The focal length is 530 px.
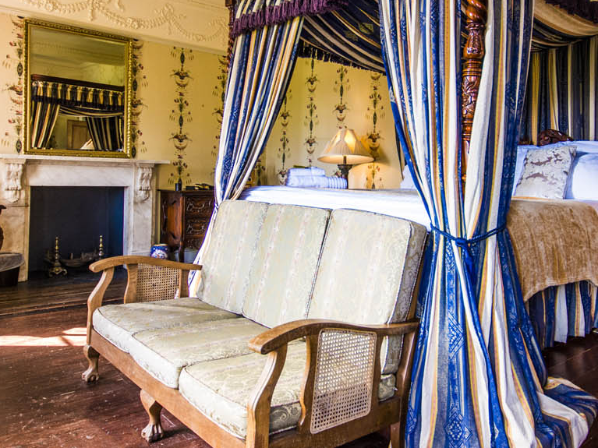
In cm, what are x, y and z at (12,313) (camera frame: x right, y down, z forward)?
(-218, 67, 439)

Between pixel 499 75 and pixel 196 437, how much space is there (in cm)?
196

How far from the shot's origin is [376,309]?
1998mm

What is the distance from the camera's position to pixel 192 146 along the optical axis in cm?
661

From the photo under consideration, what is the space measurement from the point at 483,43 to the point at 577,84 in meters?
2.31

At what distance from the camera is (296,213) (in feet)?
8.52

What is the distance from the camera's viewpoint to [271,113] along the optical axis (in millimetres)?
3157

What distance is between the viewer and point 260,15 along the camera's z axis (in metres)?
3.01

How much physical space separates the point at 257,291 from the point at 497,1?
168cm

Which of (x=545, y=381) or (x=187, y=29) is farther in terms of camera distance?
(x=187, y=29)

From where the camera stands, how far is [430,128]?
6.58 feet

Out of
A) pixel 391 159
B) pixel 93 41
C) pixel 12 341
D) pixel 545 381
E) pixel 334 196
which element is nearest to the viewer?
pixel 545 381

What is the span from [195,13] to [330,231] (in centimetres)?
479

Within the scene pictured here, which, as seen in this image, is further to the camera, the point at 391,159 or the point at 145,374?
the point at 391,159

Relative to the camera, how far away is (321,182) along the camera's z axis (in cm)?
549

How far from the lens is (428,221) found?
2.27m

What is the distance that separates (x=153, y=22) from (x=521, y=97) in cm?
494

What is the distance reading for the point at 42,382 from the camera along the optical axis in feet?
9.85

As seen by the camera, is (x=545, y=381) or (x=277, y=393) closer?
(x=277, y=393)

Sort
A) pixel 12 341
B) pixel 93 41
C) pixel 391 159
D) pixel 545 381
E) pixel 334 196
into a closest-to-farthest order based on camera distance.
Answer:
pixel 545 381, pixel 334 196, pixel 12 341, pixel 93 41, pixel 391 159

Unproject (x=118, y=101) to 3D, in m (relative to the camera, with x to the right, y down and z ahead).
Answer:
(-1.97, -1.37, 6.00)

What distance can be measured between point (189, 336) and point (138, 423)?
1.81ft

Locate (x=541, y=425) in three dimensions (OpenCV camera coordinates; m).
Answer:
(0.89, 0.73, 1.93)
